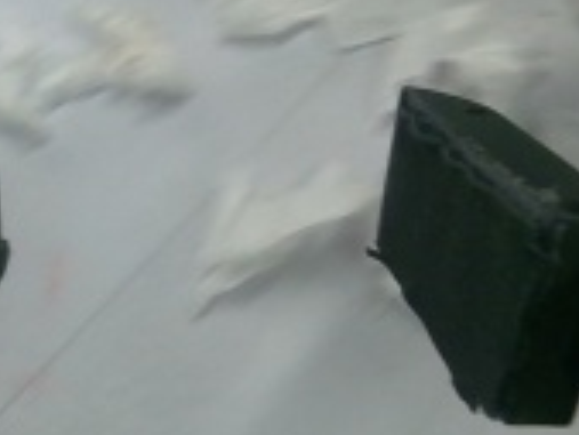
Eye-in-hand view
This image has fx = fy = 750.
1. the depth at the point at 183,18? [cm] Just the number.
28.8
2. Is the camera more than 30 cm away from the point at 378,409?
No.
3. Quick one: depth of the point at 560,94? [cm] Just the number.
27.6
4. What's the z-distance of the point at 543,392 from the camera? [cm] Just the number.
9.2
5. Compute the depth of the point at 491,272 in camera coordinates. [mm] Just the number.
93
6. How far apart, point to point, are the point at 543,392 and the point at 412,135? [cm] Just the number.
3.8
